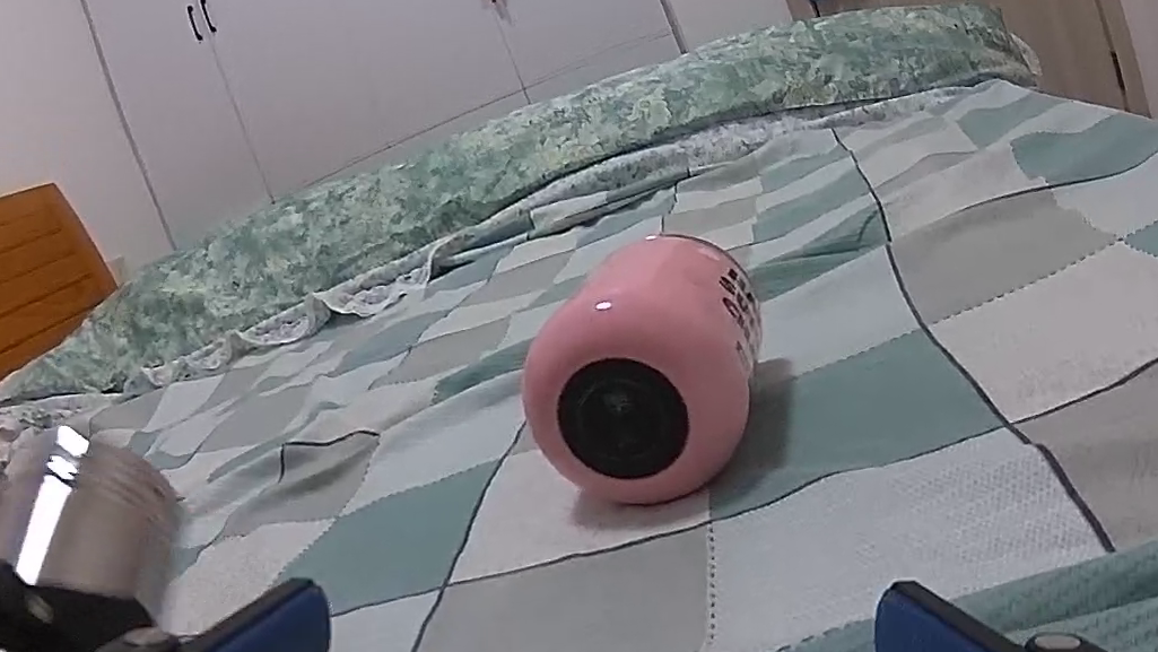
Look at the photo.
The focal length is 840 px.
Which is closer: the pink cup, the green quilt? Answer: pink cup
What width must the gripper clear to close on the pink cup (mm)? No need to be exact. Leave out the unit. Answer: 79
